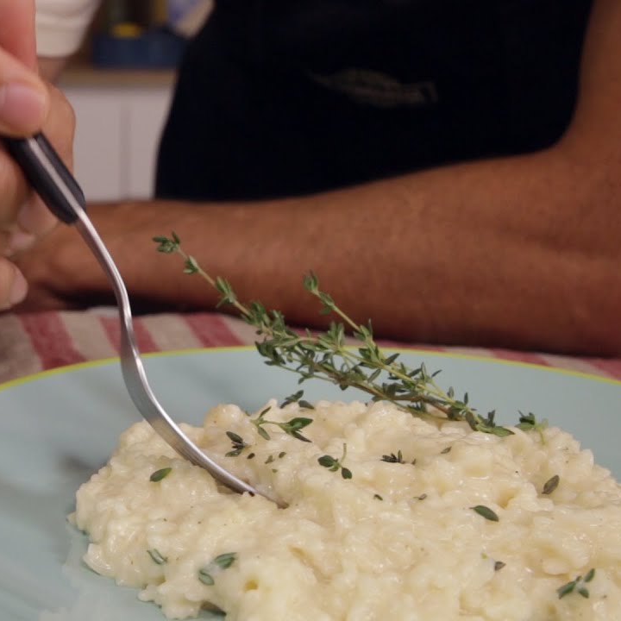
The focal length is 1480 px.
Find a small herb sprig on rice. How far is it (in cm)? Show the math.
Pixel: (346, 354)
Edge pixels: (157, 248), (541, 428)
Size in the image = √((541 - 157)² + (428 - 248)²) = 424 px
True size ≈ 10.0 cm
Depth = focal length × true size / size in the image = 1480 × 10.0 / 424 = 34.9 cm
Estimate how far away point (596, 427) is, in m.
0.357
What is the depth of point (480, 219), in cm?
47.6
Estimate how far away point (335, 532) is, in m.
0.299
